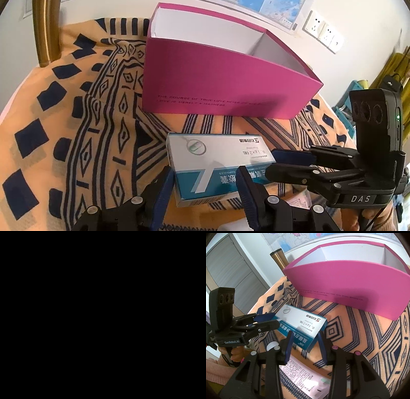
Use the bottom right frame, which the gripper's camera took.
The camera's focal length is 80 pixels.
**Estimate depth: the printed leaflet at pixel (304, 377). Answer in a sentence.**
The distance between the camera and the printed leaflet at pixel (304, 377) comes out to 9.5cm.

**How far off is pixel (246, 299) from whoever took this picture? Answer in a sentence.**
Along the camera's viewing axis, pixel (246, 299) is 103.9cm out.

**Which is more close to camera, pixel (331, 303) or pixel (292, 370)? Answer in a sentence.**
In this photo, of pixel (331, 303) and pixel (292, 370), the one closer to the camera is pixel (292, 370).

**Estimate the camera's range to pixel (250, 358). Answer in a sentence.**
The distance between the camera and pixel (250, 358) comes out to 5.2cm.

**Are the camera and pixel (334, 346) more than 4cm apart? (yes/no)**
yes

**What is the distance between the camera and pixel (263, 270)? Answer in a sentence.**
Judging by eye, pixel (263, 270) is 96.7cm from the camera.

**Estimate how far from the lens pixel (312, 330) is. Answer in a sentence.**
Along the camera's viewing axis, pixel (312, 330) is 12.9cm out.

